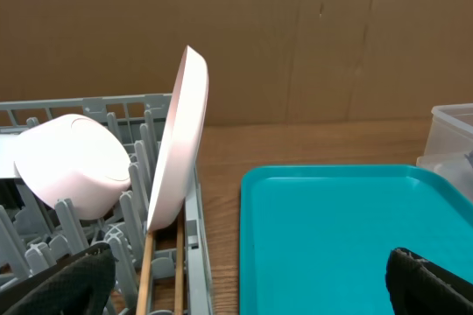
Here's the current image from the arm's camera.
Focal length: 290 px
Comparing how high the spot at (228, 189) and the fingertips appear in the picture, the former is higher.
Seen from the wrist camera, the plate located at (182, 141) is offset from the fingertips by 2 inches to the left.
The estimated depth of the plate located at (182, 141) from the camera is 8 inches.
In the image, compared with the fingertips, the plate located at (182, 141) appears higher.
